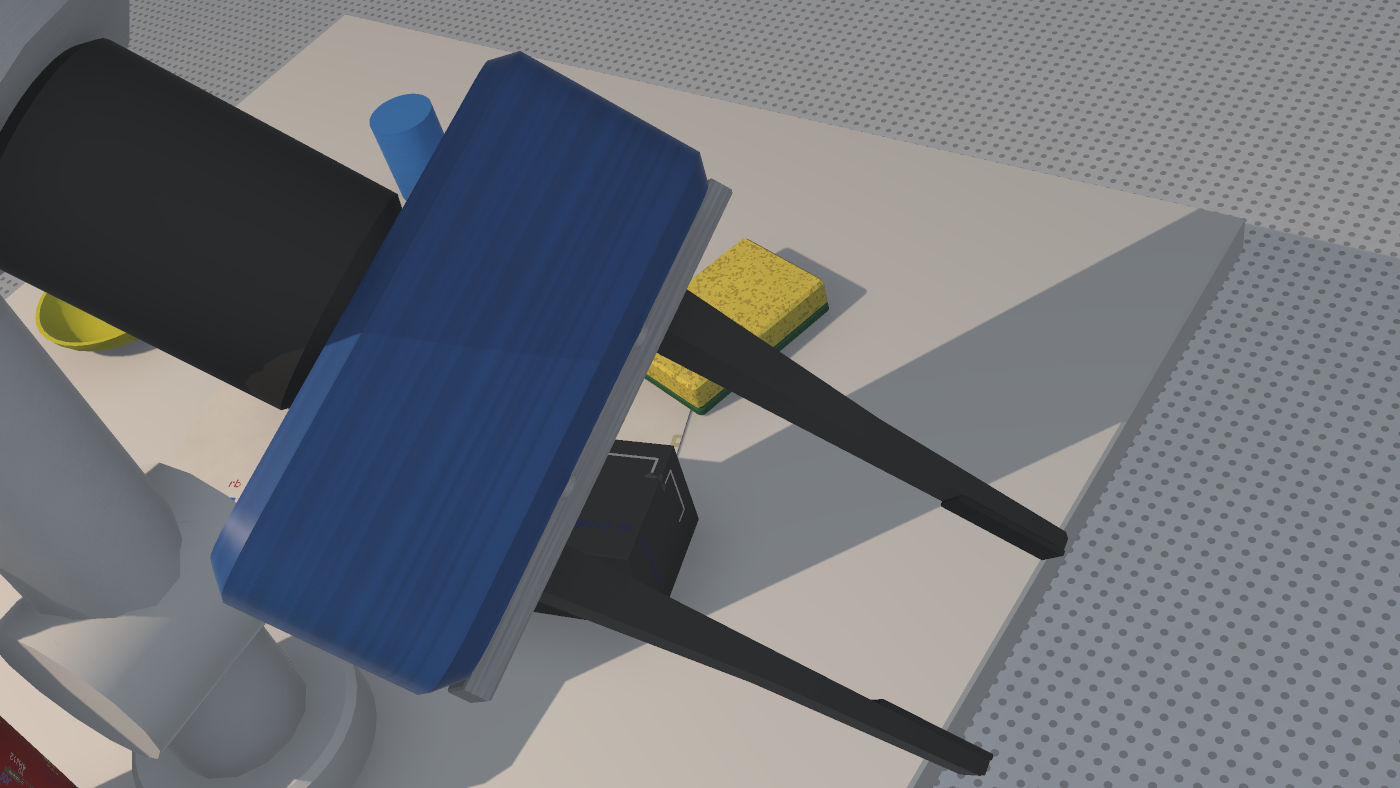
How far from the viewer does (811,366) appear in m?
0.860

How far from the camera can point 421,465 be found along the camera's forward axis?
0.868 feet

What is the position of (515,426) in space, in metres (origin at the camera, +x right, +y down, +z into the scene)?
(-0.035, 0.006, 0.271)

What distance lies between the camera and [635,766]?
0.703 meters

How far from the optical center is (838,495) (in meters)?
0.790

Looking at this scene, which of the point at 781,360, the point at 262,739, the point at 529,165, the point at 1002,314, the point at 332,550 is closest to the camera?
the point at 332,550

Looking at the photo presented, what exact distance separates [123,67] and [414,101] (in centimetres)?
77.9

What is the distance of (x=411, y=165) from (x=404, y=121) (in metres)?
0.032

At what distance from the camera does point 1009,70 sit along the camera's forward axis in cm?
229.7

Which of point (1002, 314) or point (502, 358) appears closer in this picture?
point (502, 358)

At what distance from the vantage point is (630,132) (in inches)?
11.51

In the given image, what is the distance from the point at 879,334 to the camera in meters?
0.866

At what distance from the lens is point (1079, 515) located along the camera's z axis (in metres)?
0.762

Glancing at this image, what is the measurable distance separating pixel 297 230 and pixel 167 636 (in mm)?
409

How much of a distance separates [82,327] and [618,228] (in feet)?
2.809

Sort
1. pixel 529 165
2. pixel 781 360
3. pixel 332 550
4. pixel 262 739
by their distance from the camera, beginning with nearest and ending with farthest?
pixel 332 550
pixel 529 165
pixel 781 360
pixel 262 739

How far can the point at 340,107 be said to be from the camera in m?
1.167

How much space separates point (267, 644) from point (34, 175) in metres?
0.477

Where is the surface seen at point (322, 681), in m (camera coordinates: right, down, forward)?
(-0.192, 0.146, 0.734)

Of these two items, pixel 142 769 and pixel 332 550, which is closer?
pixel 332 550

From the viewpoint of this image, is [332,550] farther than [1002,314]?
No

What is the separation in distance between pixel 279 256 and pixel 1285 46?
2.213 meters

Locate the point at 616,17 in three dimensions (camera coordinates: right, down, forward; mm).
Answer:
(-153, -691, 2652)
